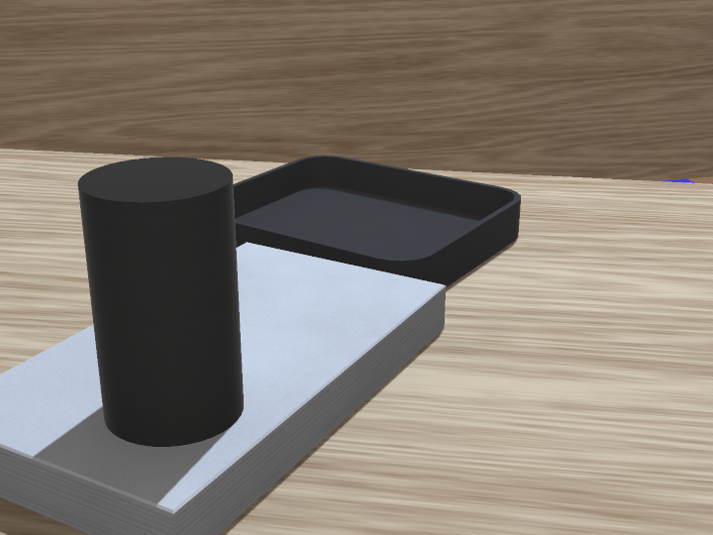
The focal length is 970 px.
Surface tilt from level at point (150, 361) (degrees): 90
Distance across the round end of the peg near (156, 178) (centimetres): 3.4
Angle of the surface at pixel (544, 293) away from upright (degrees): 90
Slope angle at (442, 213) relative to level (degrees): 2
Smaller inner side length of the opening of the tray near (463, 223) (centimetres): 9.1
